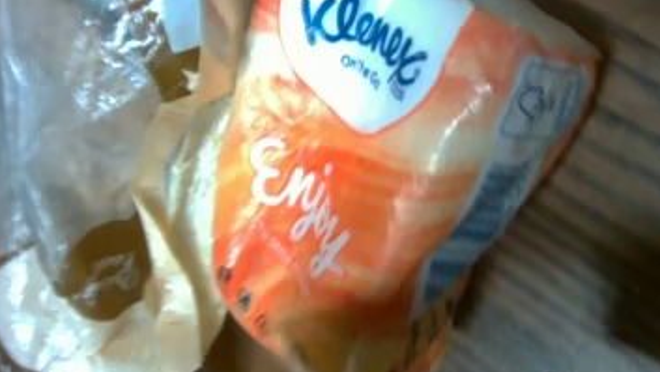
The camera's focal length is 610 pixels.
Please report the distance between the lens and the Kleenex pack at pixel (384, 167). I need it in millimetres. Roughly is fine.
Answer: 92 millimeters
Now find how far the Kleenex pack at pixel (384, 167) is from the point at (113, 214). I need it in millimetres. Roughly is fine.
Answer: 77 millimeters
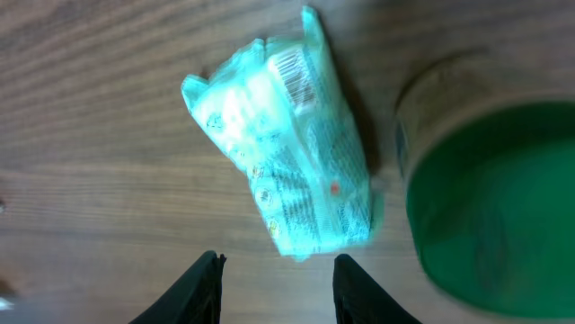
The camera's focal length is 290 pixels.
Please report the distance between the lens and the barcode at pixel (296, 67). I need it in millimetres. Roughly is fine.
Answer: 125 millimeters
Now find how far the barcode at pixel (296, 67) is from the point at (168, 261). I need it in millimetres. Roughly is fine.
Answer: 222 millimeters
